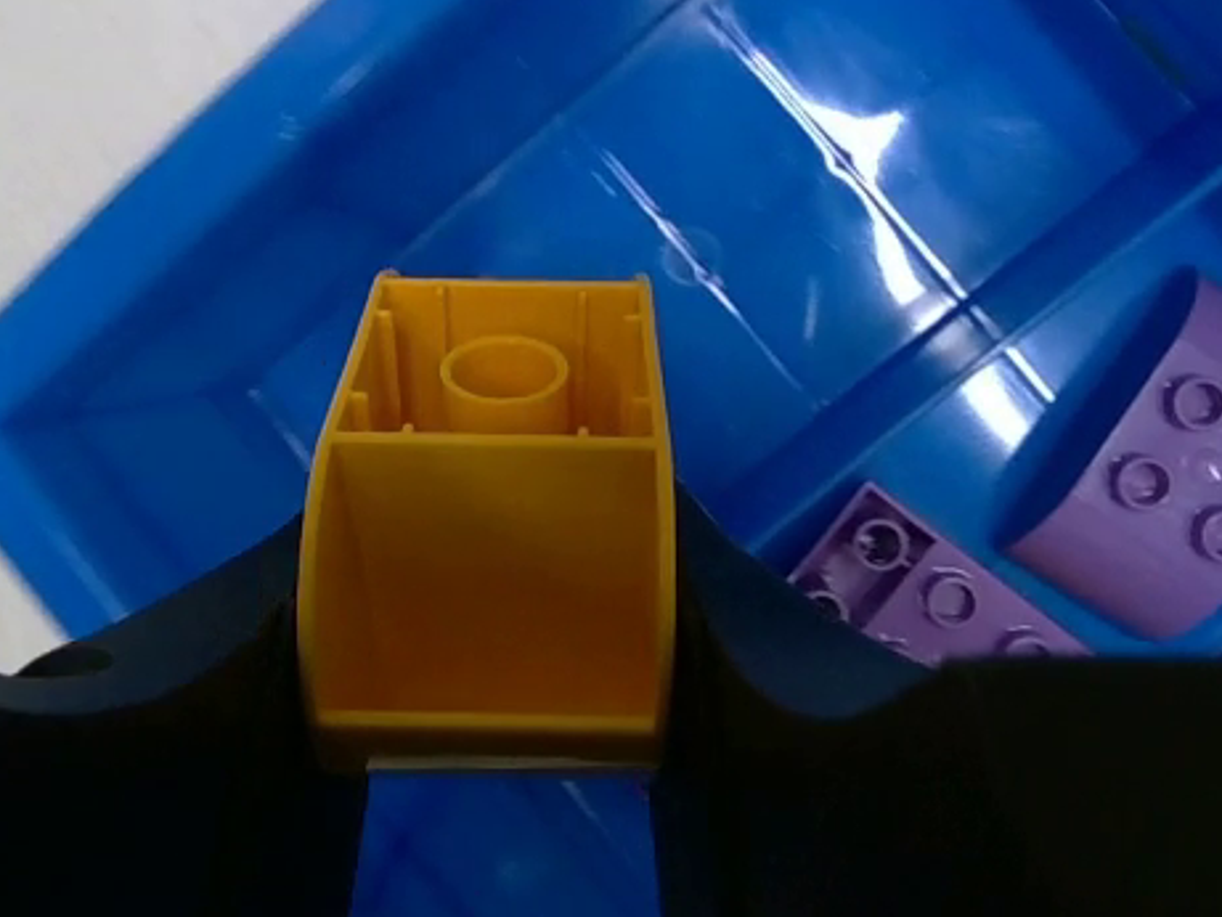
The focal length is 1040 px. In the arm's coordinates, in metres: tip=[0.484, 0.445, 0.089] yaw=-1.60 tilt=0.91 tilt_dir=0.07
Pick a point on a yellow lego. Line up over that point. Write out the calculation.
Yellow lego: at (486, 587)
Where the gripper would land: (515, 475)
Gap right in the image ≈ 0.006 m, after correcting for the viewing angle (in raw pixels, the point is left of the landing spot)
Gap up in the image ≈ -0.006 m
Image right, in the arm's axes = (cos(yaw), sin(yaw)) = (cos(-1.60), sin(-1.60)) = (-0.029, -1.000)
Image up, in the arm's axes = (-sin(yaw), cos(yaw)) = (1.000, -0.029)
Move = gap right × image right + gap up × image up = 0.006 × (-0.029, -1.000) + (-0.006) × (1.000, -0.029) = (-0.006, -0.006) m
Goal = tip + move = (0.484, 0.445) + (-0.006, -0.006) = (0.478, 0.439) m
Distance to move = √((-0.006)² + (-0.006)²) = 0.008 m
Lined up before moving (within 0.02 m)? 0.008 < 0.02, so yes
